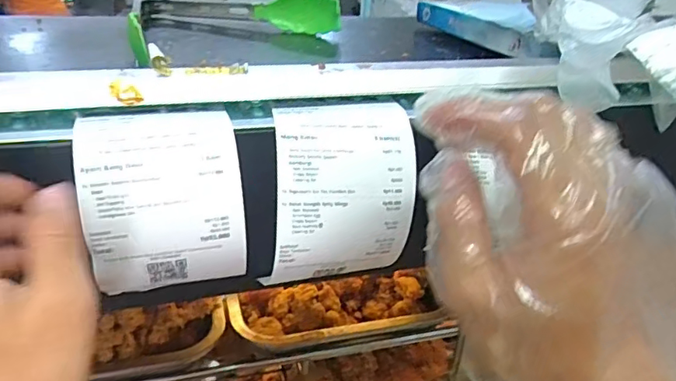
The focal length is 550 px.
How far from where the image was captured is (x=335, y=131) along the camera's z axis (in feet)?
0.992

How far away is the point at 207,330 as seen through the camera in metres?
0.453

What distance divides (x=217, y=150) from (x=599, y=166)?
0.589 feet

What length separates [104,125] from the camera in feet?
0.924

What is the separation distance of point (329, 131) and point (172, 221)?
9.6 centimetres

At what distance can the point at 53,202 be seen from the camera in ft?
0.741

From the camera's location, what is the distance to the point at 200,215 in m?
0.283

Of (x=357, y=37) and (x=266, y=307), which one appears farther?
(x=357, y=37)

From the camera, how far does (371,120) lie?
1.023 feet

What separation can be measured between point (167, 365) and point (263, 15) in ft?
1.035

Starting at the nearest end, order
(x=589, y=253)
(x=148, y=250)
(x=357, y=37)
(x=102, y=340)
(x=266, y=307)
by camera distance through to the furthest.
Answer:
(x=589, y=253)
(x=148, y=250)
(x=102, y=340)
(x=266, y=307)
(x=357, y=37)

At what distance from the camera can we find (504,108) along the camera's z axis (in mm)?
207

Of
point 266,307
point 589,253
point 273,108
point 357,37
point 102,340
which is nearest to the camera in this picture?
point 589,253

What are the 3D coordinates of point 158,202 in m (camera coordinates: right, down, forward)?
(-0.090, 0.006, 0.274)

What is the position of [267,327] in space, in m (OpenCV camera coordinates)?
(-0.062, 0.120, 0.480)

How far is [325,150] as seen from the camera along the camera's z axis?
0.297m

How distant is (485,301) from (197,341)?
30.0cm

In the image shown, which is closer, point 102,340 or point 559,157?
point 559,157

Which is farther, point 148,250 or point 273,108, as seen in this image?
point 273,108

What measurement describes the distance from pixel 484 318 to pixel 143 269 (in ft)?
0.577

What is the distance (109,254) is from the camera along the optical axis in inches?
10.89

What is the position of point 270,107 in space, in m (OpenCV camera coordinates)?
(-0.040, -0.048, 0.319)

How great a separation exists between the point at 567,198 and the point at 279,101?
0.597 ft
